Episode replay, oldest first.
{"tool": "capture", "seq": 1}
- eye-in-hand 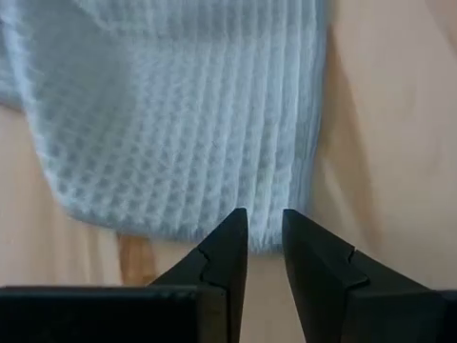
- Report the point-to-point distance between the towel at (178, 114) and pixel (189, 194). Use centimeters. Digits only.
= 4.2
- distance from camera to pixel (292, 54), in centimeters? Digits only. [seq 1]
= 15.6
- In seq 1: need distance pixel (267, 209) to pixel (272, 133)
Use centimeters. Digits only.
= 3.7
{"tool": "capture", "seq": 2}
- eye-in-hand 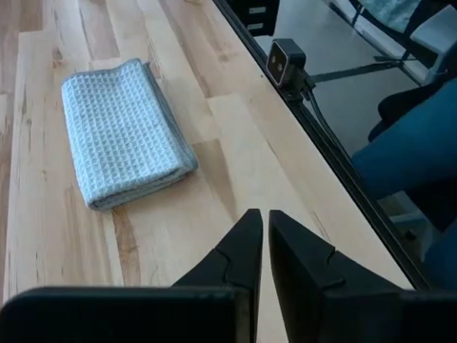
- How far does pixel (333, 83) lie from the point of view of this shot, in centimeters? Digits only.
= 180.2
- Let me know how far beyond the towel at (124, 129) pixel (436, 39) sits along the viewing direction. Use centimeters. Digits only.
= 49.5
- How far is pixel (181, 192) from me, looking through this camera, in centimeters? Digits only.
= 30.6
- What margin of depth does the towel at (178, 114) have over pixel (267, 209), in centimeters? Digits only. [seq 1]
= 2.1
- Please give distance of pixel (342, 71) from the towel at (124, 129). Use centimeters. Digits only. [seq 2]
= 186.6
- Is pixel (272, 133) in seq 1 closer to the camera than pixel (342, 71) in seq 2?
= yes
